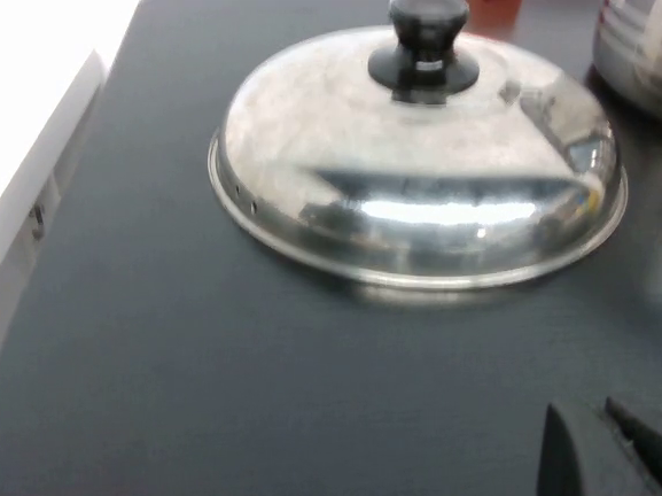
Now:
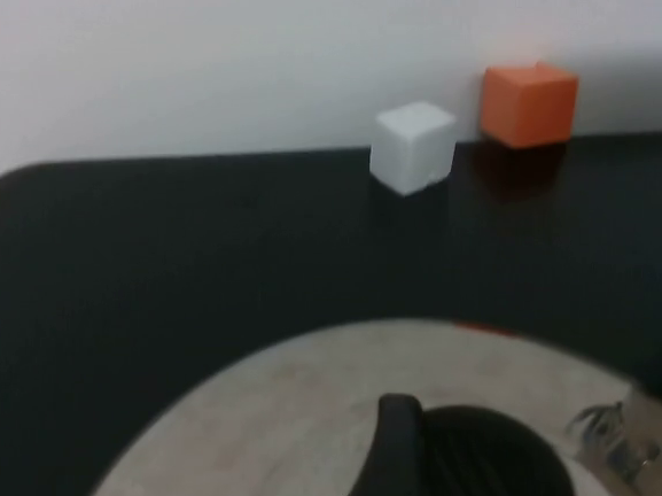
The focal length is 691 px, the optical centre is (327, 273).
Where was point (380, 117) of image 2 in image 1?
out of view
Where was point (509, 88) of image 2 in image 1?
out of view
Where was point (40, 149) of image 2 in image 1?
out of view
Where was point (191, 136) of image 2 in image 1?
out of view
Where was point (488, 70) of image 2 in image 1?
out of view
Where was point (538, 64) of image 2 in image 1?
out of view
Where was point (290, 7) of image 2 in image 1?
out of view
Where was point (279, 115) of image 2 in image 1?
out of view
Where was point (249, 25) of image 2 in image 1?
out of view
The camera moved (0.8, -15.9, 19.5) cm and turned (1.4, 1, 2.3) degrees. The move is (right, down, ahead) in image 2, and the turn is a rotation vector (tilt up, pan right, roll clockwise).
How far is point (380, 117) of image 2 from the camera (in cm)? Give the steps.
In image 1: out of view, so can't triangulate
Depth ≈ 33.6 cm
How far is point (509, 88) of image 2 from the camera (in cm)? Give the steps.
In image 1: out of view, so can't triangulate
Depth ≈ 36.2 cm
